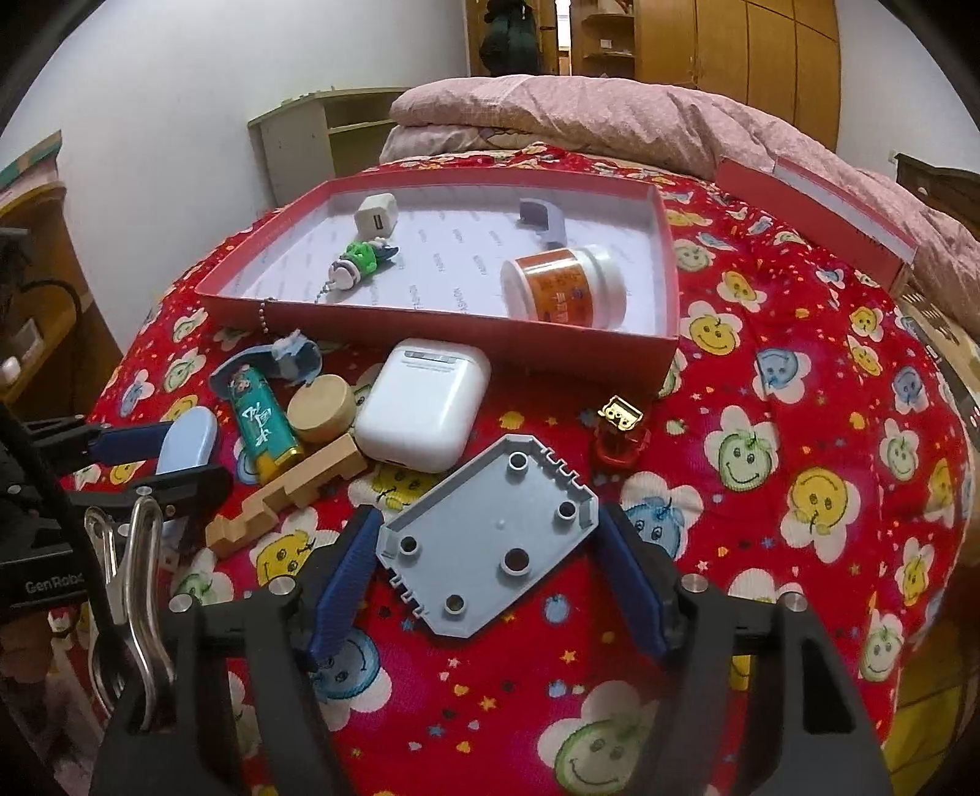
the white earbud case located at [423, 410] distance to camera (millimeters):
130
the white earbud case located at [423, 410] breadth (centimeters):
4
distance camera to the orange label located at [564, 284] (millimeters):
134
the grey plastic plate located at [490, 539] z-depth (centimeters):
11
